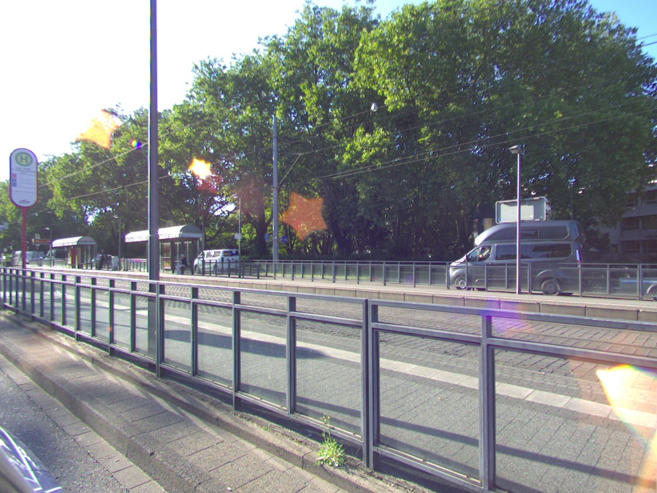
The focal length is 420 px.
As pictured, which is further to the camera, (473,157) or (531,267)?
(473,157)

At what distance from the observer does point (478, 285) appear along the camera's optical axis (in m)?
15.7

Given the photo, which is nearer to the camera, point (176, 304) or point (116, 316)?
point (116, 316)

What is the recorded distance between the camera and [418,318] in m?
10.1

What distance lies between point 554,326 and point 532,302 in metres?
1.66

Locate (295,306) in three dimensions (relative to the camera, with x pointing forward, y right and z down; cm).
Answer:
(1275, -100, 177)

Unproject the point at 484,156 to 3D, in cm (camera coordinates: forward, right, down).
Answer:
(2572, 985, -547)

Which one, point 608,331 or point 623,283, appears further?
point 623,283

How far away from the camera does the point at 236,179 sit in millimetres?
34637

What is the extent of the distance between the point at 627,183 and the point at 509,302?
50.7 feet

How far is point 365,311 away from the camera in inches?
444

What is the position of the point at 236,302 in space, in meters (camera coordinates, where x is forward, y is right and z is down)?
(13.91, -3.03, 1.79)

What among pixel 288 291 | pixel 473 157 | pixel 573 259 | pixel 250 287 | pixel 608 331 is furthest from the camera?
pixel 473 157

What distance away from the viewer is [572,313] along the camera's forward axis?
9.39m

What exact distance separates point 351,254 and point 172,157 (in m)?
18.2

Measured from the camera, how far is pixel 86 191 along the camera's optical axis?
5777 cm

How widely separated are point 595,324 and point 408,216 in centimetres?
3859

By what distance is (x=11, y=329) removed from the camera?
8074 millimetres

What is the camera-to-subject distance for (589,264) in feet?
43.2

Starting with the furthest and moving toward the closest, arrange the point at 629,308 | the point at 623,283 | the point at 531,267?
the point at 531,267 → the point at 623,283 → the point at 629,308

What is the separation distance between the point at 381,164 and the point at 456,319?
18.5m

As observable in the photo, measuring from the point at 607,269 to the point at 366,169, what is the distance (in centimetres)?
1667

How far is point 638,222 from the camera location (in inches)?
2233
